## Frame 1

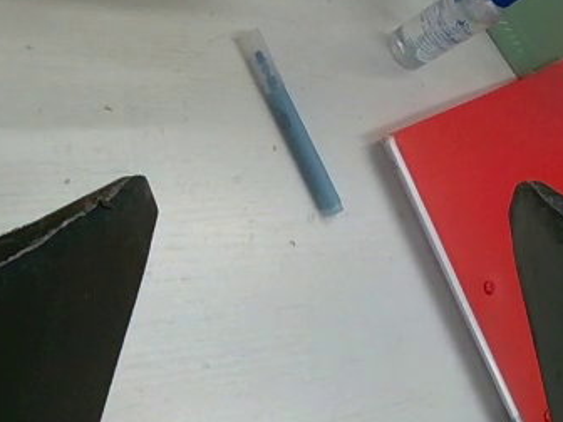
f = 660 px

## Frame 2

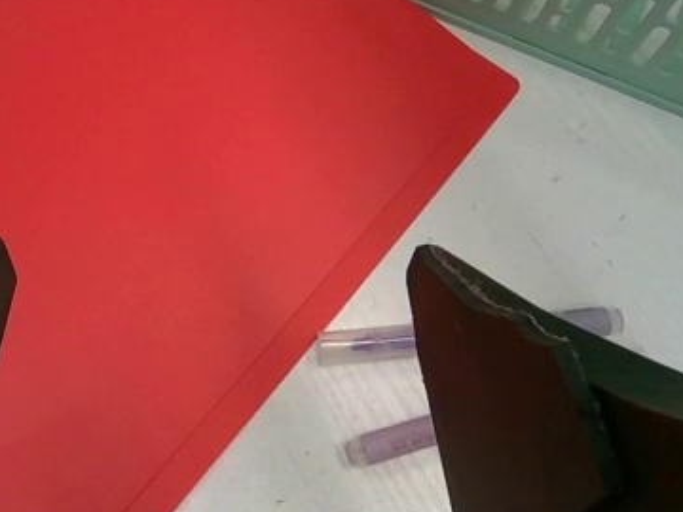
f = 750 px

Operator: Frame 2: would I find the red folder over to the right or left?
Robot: Left
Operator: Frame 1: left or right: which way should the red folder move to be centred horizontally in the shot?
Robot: Left
